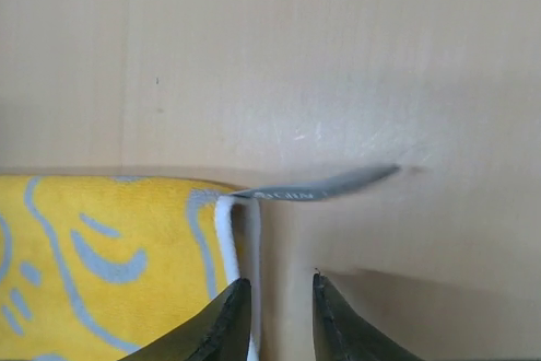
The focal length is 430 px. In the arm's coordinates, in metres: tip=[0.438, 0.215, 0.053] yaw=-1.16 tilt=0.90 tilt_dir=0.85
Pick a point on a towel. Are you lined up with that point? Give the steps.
Towel: pixel (93, 266)
Spot straight below the gripper: (300, 280)
Offset right in the image: about -0.110 m
Offset up in the image: about -0.001 m
Image right, in the arm's axes = (cos(yaw), sin(yaw)) = (cos(-1.16), sin(-1.16)) = (0.399, -0.917)
Image up, in the arm's axes = (-sin(yaw), cos(yaw)) = (0.917, 0.399)
Move = offset right * image right + offset up * image up = -0.110 * (0.399, -0.917) + (-0.001) * (0.917, 0.399) = (-0.045, 0.100) m
Goal = tip + move = (0.438, 0.215) + (-0.045, 0.100) = (0.393, 0.315) m
Length of the move = sqrt((-0.045)^2 + 0.100^2) = 0.110 m
Lined up (within 0.02 m)? 0.110 >= 0.02, so no
